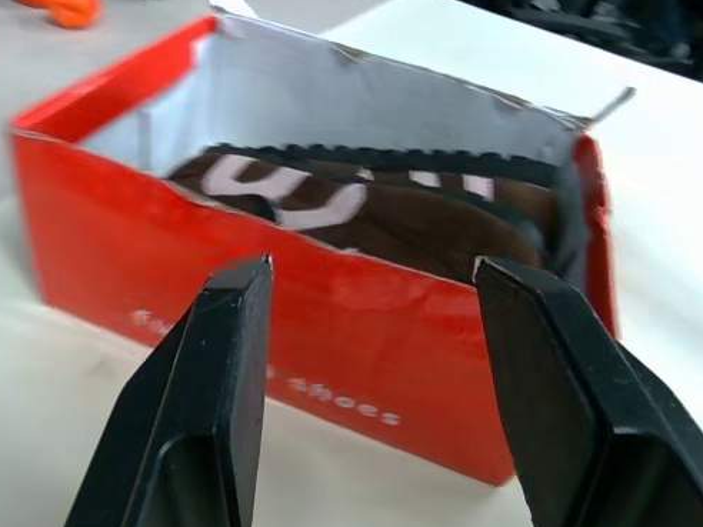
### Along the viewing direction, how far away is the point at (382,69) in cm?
24.9

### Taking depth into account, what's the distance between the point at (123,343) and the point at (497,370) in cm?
16.1

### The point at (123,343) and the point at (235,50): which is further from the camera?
point at (235,50)

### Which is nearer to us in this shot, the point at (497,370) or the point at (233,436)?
point at (233,436)

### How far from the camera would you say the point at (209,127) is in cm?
28.0

